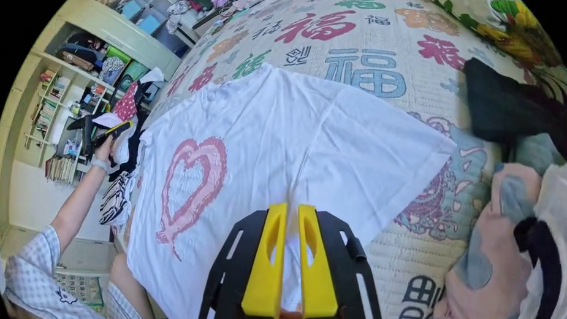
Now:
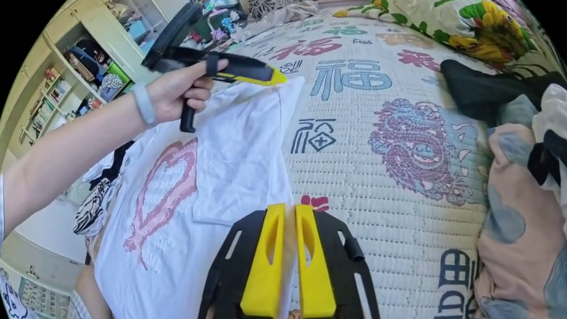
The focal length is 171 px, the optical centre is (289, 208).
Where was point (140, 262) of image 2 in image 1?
[174, 255]
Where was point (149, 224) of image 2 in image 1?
[178, 222]
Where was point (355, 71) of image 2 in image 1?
[368, 68]
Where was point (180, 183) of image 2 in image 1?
[201, 187]
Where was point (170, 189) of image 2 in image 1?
[193, 193]
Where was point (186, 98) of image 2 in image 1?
moved
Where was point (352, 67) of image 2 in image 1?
[365, 62]
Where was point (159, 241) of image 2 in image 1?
[190, 239]
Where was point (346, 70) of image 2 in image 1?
[357, 66]
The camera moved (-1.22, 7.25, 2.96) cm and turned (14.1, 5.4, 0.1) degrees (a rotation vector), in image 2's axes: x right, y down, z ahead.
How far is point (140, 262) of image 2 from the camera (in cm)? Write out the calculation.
Same point in image 1: (174, 255)
Lens distortion: too large to triangulate
Depth by eye: about 21.2 cm
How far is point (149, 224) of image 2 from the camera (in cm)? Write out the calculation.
Same point in image 1: (178, 222)
Lens distortion: too large to triangulate
Depth by eye: about 23.4 cm
